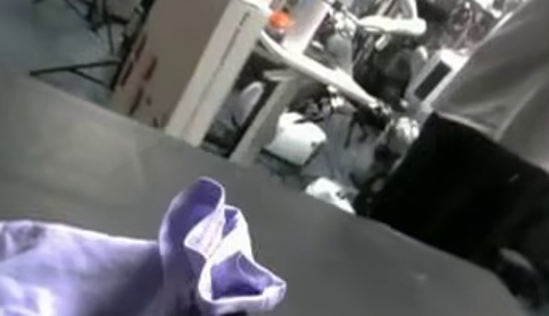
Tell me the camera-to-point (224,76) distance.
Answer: It's 1.37 m away.
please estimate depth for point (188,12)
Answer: It's about 1.52 m away.
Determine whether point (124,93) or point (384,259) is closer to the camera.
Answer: Point (384,259) is nearer.
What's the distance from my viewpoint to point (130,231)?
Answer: I'd estimate 0.44 m.
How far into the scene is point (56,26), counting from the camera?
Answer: Somewhere near 2.92 m.
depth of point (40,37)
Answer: It's roughly 2.66 m from the lens.
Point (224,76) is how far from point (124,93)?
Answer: Around 0.65 m, point to point.
